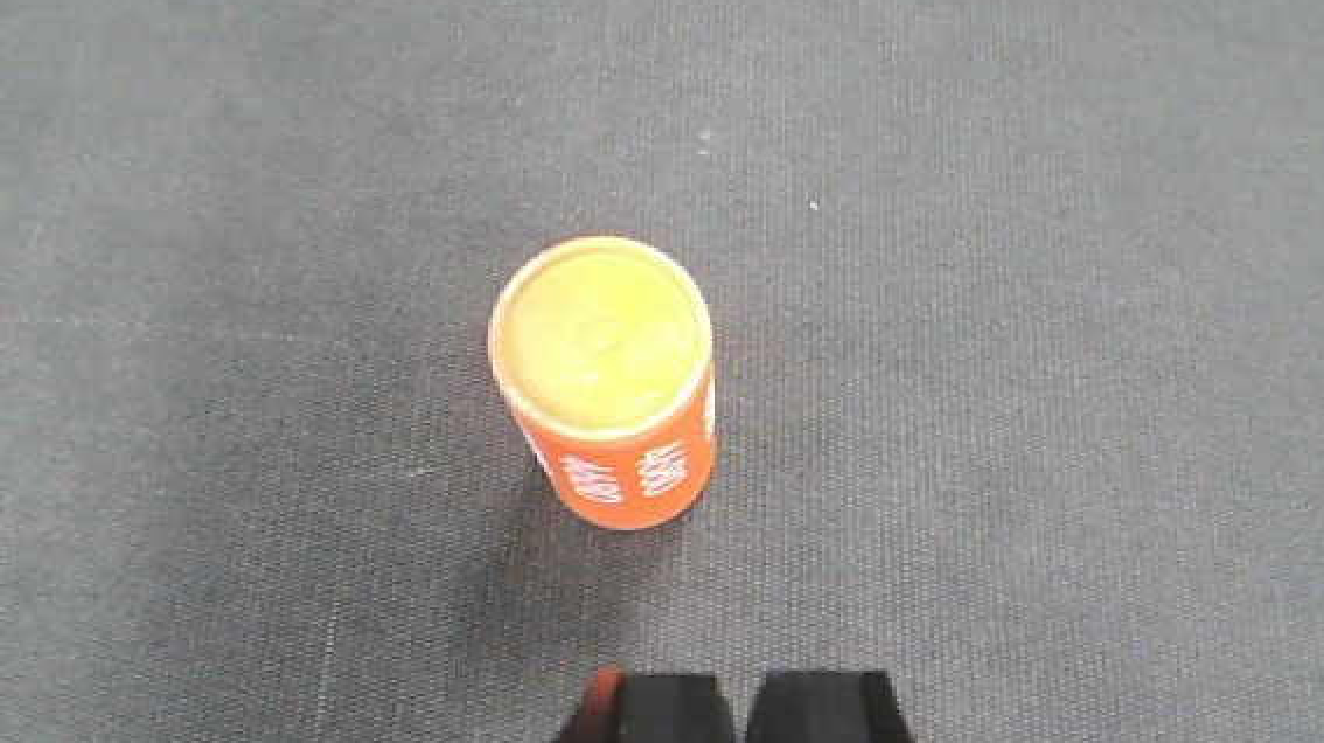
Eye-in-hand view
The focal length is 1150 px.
Measured across, the orange cylinder at <603, 386> comes to four centimetres.
The photo places the orange cylinder at <603, 386> at a depth of twenty-three centimetres.
